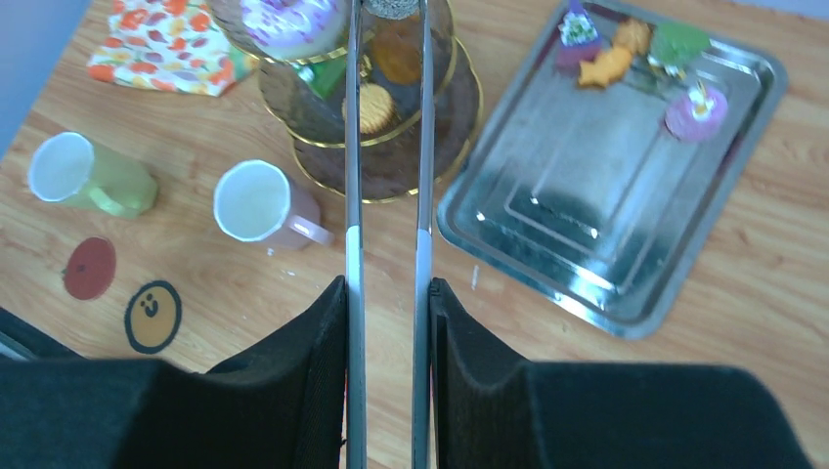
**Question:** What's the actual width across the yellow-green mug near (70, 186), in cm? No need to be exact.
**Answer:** Somewhere near 7 centimetres.

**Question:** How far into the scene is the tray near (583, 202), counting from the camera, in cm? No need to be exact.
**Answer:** Looks like 46 centimetres.

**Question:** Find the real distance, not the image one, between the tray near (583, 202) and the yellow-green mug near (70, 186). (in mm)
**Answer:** Best guess: 604 millimetres.

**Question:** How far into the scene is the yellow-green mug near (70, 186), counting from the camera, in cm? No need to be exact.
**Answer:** Its depth is about 50 centimetres.

